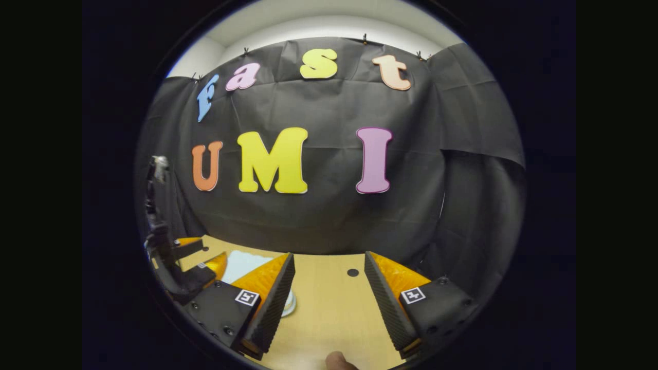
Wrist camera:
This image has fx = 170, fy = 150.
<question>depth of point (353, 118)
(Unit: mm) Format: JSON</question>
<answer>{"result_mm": 641}</answer>
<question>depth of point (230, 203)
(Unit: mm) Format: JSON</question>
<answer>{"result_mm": 775}</answer>
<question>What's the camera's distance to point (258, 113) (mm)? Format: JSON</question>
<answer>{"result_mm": 638}</answer>
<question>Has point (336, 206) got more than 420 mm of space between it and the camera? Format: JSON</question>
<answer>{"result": true}</answer>
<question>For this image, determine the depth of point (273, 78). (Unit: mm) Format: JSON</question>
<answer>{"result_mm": 589}</answer>
